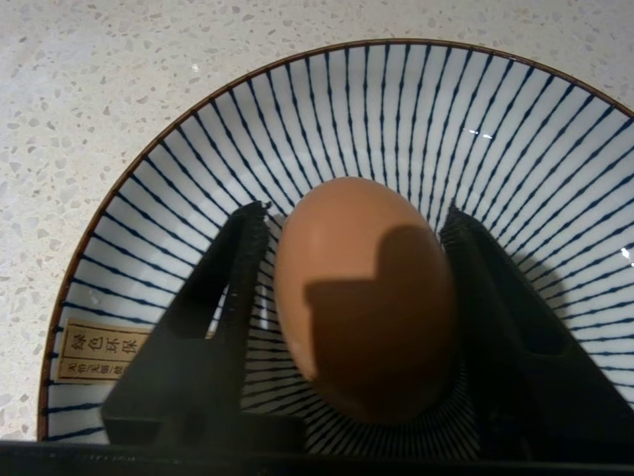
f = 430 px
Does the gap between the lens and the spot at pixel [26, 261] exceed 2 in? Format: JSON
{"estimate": true}
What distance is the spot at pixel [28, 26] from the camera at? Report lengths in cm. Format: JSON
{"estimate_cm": 18.0}
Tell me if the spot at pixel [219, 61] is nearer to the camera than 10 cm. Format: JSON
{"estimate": false}
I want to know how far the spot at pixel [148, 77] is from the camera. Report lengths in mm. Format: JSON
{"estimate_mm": 170}
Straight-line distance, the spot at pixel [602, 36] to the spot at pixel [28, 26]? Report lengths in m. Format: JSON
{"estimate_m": 0.241}
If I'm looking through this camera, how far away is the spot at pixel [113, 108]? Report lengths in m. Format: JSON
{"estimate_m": 0.165}
